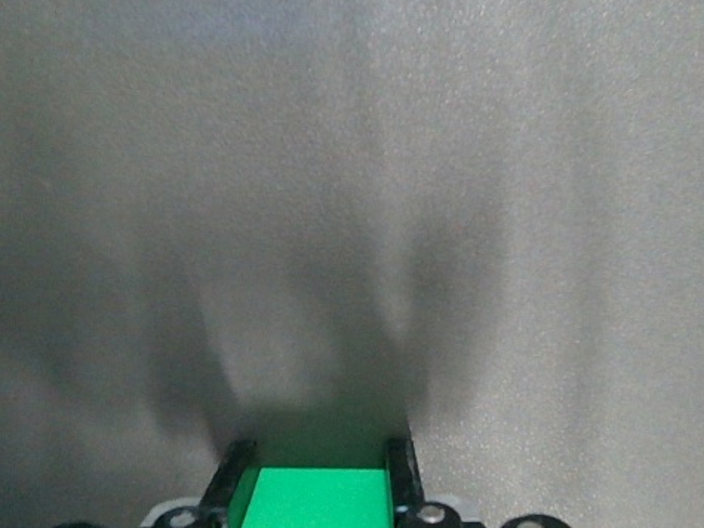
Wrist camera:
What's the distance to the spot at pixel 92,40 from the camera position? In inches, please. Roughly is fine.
5 inches
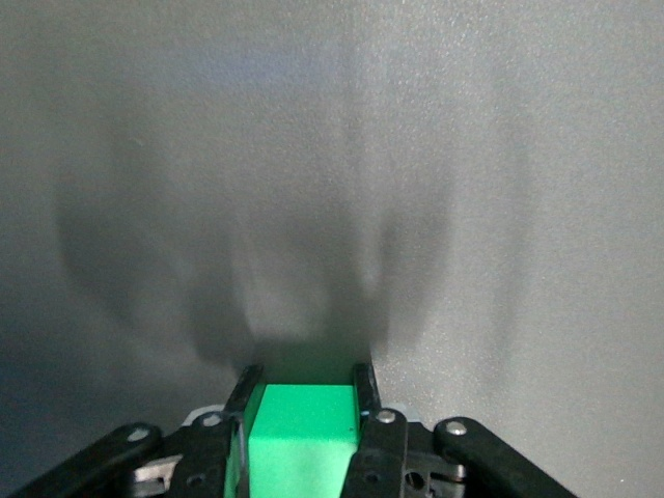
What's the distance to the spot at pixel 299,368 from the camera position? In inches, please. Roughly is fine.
6 inches
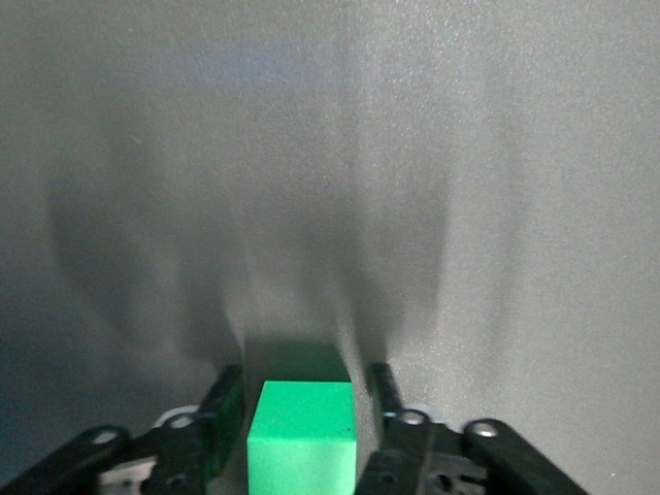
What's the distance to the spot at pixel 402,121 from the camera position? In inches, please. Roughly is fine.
5 inches
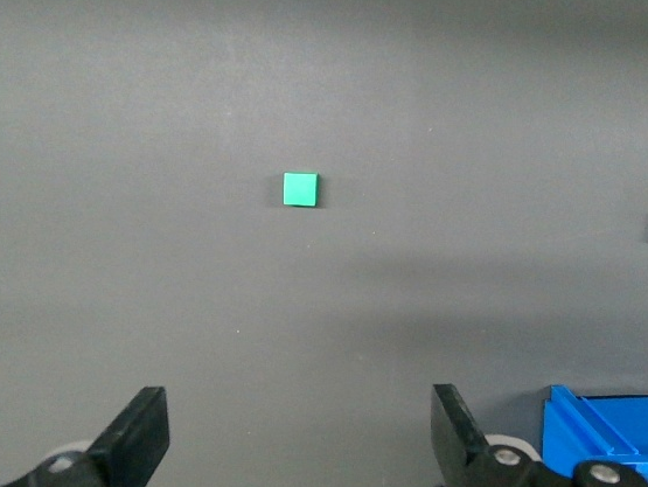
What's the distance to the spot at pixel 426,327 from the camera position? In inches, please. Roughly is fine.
22 inches
